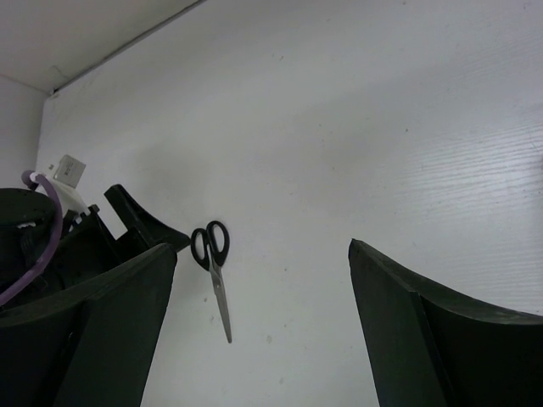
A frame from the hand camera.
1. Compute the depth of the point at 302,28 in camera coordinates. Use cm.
About 44.5 centimeters.
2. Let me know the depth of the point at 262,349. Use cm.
About 39.0 centimeters.
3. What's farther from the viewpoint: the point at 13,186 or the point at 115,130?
The point at 13,186.
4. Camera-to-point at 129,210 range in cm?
About 36.0 centimeters.
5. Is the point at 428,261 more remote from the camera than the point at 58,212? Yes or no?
Yes.
